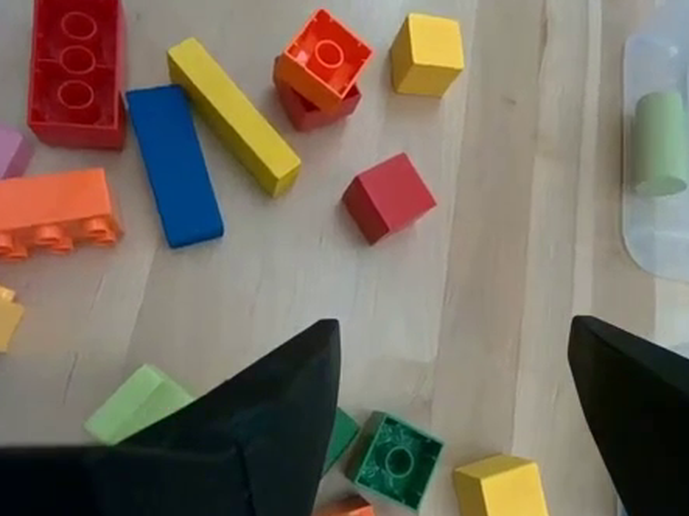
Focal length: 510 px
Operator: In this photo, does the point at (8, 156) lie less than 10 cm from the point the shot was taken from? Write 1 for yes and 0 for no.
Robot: 0
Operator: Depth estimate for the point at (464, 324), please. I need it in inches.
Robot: 10.3 in
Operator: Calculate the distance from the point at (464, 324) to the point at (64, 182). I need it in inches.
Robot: 7.5 in
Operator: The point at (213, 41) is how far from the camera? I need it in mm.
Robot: 269 mm
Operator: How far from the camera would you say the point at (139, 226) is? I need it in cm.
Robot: 24.0 cm
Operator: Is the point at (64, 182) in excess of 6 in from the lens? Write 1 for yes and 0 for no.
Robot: 1
